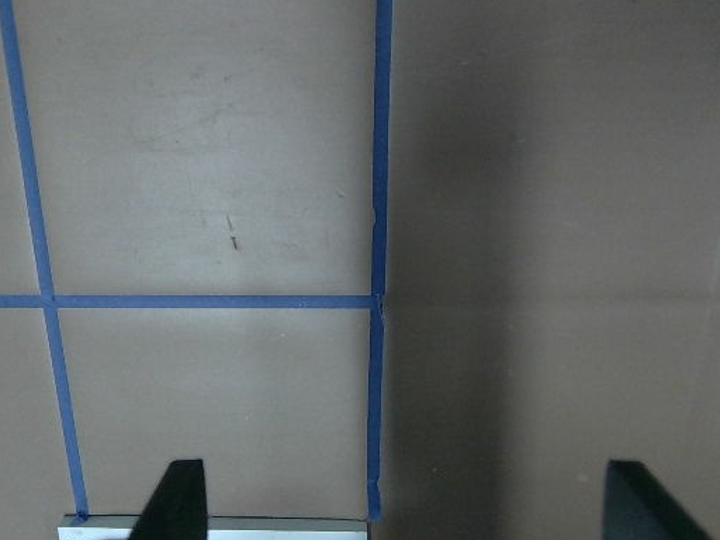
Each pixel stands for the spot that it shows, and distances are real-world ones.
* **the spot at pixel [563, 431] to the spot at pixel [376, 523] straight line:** 0.17 meters.
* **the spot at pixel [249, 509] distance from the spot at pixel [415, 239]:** 0.27 meters.
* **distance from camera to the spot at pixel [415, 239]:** 0.47 meters.
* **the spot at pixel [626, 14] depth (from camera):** 0.42 meters.
